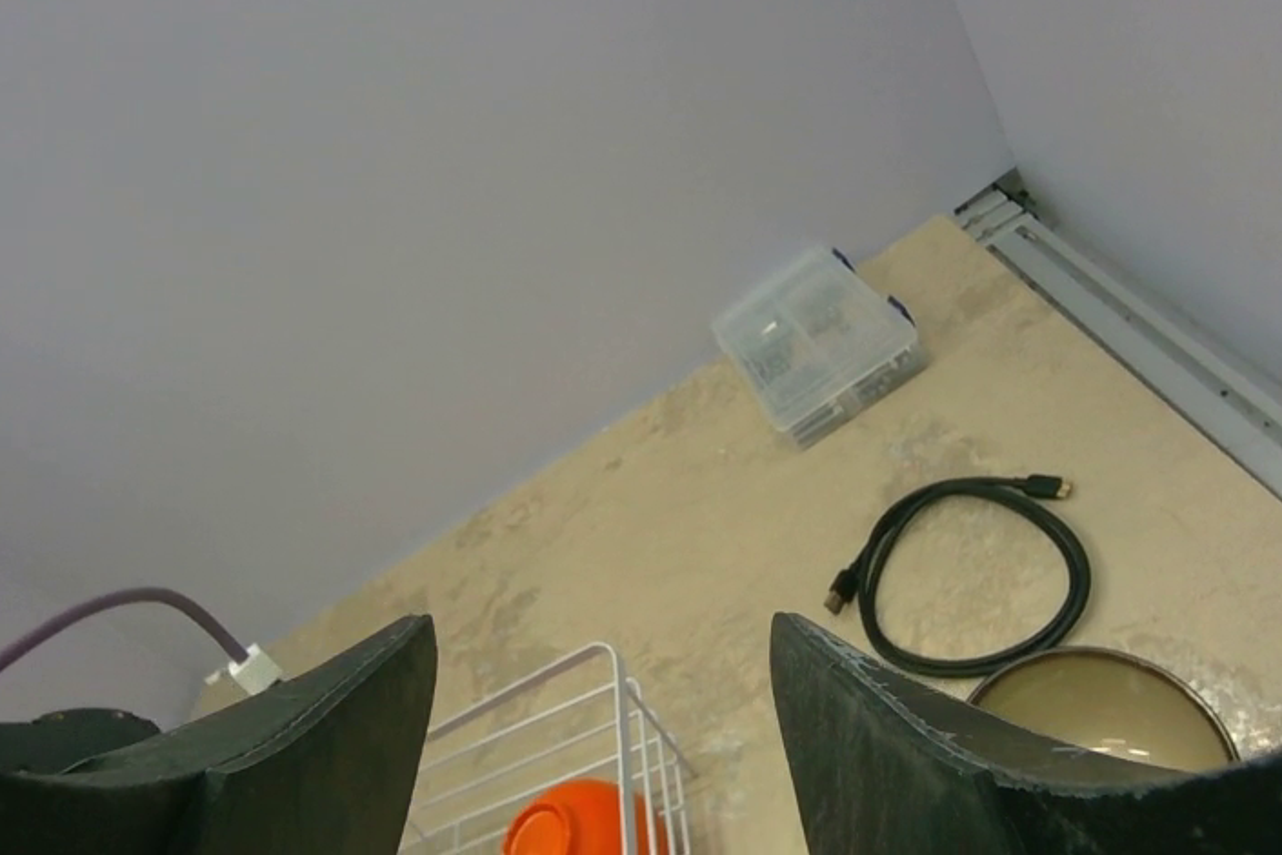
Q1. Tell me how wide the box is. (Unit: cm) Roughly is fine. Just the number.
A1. 14

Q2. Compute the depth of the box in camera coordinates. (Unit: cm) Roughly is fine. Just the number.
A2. 70

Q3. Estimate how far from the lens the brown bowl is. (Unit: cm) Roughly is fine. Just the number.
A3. 37

